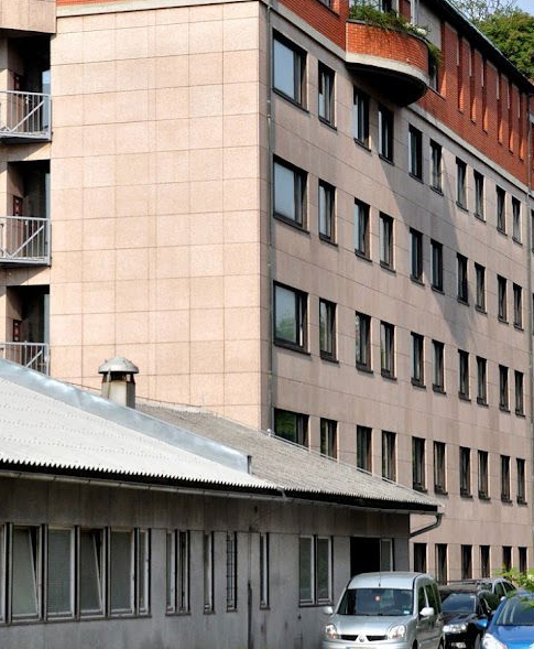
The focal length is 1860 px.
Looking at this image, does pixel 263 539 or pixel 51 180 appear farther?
pixel 51 180

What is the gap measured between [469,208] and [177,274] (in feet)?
70.5

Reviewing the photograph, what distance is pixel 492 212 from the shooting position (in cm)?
6648

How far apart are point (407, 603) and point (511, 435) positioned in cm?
3307

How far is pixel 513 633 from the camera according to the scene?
28.1 m

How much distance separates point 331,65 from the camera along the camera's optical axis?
49062 mm

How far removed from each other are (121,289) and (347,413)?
333 inches

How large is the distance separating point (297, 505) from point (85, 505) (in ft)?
35.9

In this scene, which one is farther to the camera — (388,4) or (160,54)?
(388,4)

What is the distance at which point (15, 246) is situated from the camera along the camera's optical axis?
149ft

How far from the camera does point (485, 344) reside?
6486 cm

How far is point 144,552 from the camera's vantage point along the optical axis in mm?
29620

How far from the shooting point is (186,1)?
44.1 metres

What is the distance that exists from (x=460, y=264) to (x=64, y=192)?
20.5 m

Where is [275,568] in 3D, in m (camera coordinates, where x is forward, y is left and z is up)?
(36.50, -0.17, -4.74)

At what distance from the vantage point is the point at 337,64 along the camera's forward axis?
49470 millimetres

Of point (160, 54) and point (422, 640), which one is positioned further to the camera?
point (160, 54)

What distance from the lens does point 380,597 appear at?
1394 inches

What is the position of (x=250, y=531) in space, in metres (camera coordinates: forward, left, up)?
(34.75, 0.31, -3.84)

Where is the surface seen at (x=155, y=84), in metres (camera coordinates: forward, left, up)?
(44.41, 2.67, 5.77)

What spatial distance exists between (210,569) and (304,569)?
6.33m

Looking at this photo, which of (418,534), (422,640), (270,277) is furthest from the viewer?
(418,534)

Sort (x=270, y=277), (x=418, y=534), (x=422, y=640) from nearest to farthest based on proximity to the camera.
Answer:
(x=422, y=640) → (x=270, y=277) → (x=418, y=534)
